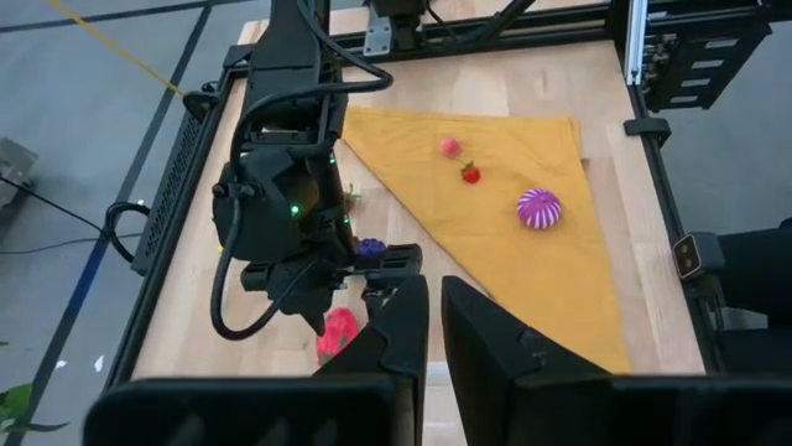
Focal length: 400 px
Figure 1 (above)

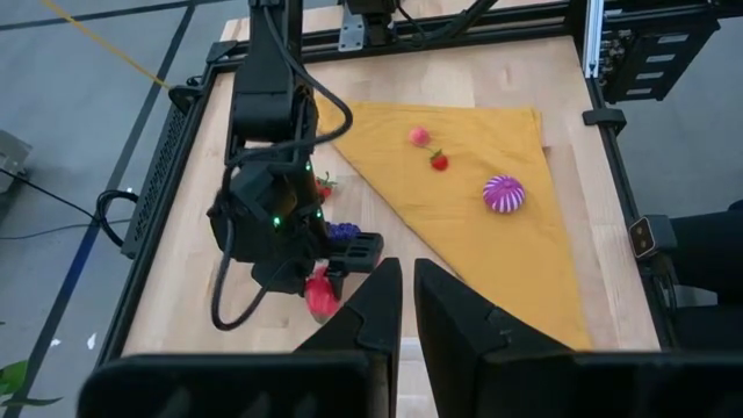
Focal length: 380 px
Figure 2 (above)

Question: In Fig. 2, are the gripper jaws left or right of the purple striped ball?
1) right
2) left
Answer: 2)

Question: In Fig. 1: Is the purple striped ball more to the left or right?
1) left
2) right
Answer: 2)

